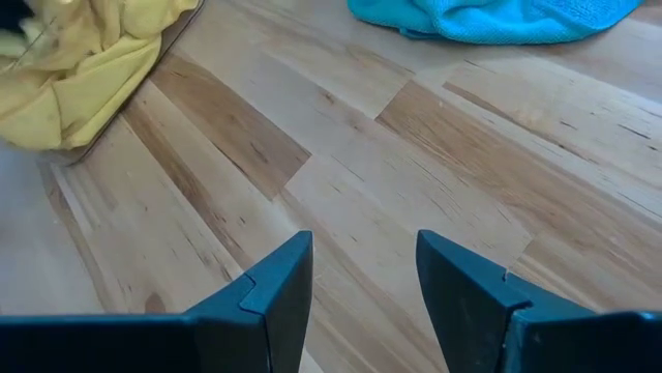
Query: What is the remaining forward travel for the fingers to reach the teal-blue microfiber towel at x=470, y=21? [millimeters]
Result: 144 millimeters along the approach axis.
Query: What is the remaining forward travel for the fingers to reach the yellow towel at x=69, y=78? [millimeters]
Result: 188 millimeters along the approach axis.
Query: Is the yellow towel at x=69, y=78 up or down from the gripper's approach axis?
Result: Move up.
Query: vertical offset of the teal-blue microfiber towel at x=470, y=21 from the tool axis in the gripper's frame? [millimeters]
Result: You'd move 80 millimeters up.
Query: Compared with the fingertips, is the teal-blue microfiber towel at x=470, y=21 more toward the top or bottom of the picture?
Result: The teal-blue microfiber towel at x=470, y=21 is closer to the top edge than the fingertips.
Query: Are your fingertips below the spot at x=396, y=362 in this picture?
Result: No.
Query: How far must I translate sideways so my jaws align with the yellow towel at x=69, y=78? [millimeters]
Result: 229 millimeters left, more or less.
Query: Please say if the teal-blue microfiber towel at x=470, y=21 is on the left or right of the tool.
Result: right
